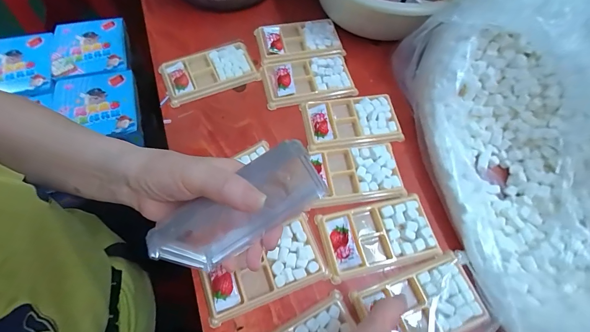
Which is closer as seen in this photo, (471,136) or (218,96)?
(471,136)

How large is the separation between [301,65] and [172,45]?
22.2 cm

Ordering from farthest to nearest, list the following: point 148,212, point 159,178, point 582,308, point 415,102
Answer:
point 415,102 → point 582,308 → point 148,212 → point 159,178

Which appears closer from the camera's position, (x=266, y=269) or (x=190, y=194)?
(x=190, y=194)

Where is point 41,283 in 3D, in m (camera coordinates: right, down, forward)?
(-0.202, 0.093, 0.234)

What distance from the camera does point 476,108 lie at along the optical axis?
1.316ft

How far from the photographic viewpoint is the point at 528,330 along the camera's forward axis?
304 mm

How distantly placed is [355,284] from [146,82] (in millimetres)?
1005

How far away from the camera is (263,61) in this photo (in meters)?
0.467

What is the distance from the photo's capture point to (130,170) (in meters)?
0.235

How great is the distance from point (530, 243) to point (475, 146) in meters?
0.133

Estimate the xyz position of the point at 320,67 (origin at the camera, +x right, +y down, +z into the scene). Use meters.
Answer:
(0.040, -0.152, 0.457)

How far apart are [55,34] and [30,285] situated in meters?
0.676

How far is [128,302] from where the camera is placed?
0.360 meters

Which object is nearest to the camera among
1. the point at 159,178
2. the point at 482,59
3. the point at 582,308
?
the point at 159,178

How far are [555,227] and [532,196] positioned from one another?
0.046 meters

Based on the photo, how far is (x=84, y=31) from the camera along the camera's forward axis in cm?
66.6

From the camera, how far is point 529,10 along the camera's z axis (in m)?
0.343

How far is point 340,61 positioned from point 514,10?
222mm

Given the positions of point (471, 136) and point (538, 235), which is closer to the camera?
point (538, 235)

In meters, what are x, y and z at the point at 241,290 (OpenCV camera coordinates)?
(-0.058, 0.134, 0.319)

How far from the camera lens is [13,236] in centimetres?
22.0

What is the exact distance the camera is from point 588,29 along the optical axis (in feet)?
1.079
